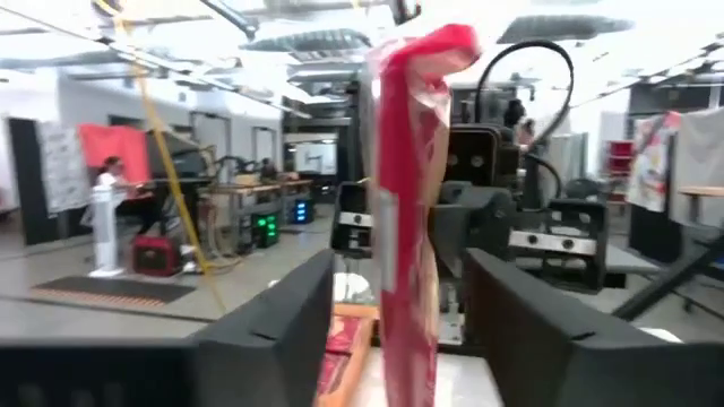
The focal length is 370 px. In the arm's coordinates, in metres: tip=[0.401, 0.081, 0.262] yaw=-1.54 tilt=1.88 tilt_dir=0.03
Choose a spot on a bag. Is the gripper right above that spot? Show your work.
Bag: pixel (408, 215)
Where the gripper would land: (399, 294)
Offset right in the image ≈ 0.003 m
Offset up in the image ≈ -0.010 m (as if seen from straight overhead; perspective puts the point's pixel above the landing spot)
Image right, in the arm's axes = (cos(yaw), sin(yaw)) = (cos(-1.54), sin(-1.54)) = (0.031, -1.000)
Image up, in the arm's axes = (-sin(yaw), cos(yaw)) = (1.000, 0.031)
Move = offset right × image right + offset up × image up = 0.003 × (0.031, -1.000) + (-0.010) × (1.000, 0.031) = (-0.010, -0.003) m
Target = tip + move = (0.401, 0.081) + (-0.010, -0.003) = (0.391, 0.078) m
Distance to move = √((-0.010)² + (-0.003)²) = 0.010 m
Lined up (within 0.02 m)? 0.010 < 0.02, so yes
